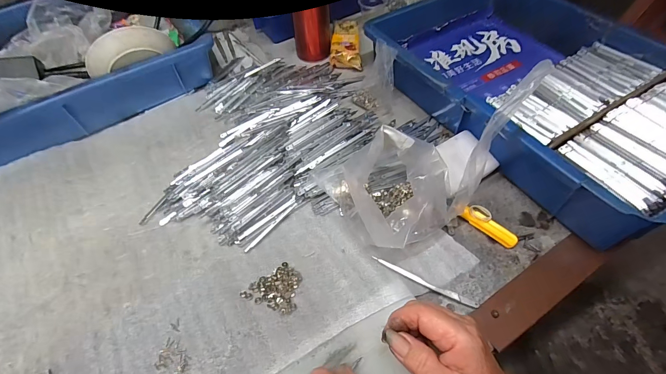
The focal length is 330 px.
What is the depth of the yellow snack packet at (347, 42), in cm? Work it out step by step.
Edges: (343, 20), (347, 68)
Real span ~ 8.4 cm
Span in the image = sqrt((347 - 343)**2 + (68 - 20)**2) = 48 px
Depth = focal length * real span / span in the image = 330 * 8.4 / 48 = 57.8 cm
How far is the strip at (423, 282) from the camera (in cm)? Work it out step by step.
Edges: (372, 257), (478, 306)
Real span ~ 11.7 cm
Span in the image = sqrt((478 - 372)**2 + (306 - 257)**2) = 117 px
Depth = focal length * real span / span in the image = 330 * 11.7 / 117 = 33.0 cm
